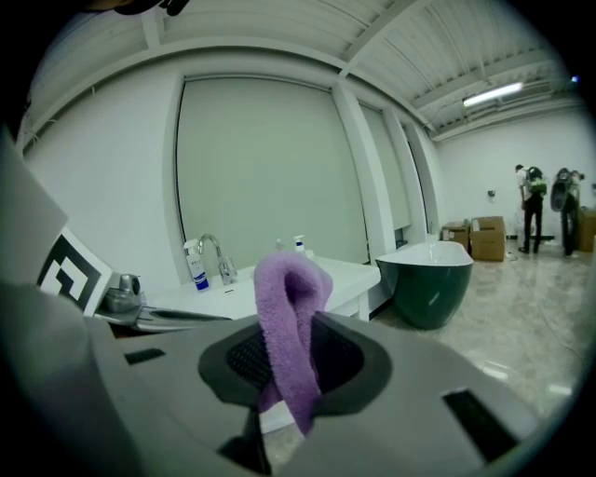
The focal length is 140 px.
Input: What is the depth value of the surface at (220, 165) (cm)?
Output: about 80.0cm
Input: How much is the distance from the surface at (220, 165) to the surface at (351, 257) (cm)?
Output: about 130.8cm
Input: closer one? the surface at (264, 252) / the surface at (336, 147)
Output: the surface at (264, 252)
Input: Give me the depth of the surface at (351, 257). I need it in cm.
Output: about 128.1cm
Input: If I'm looking through this camera, how far away is the surface at (175, 250) (cm)?
Output: about 61.9cm
Input: So how far away from us is the surface at (366, 206) in this picture (cm)?
Output: about 130.6cm
